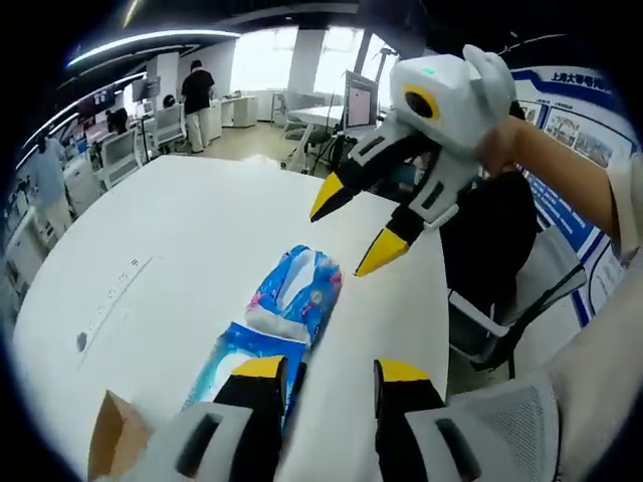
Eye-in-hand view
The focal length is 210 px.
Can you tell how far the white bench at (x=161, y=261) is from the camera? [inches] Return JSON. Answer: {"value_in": 12.1}
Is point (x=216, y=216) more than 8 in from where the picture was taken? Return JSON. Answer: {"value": true}
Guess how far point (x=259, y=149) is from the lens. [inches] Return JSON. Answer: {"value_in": 105.5}
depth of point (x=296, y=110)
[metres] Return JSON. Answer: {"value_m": 1.644}
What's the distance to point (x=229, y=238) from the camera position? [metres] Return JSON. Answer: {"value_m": 0.375}
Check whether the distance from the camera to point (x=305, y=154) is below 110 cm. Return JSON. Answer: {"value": false}
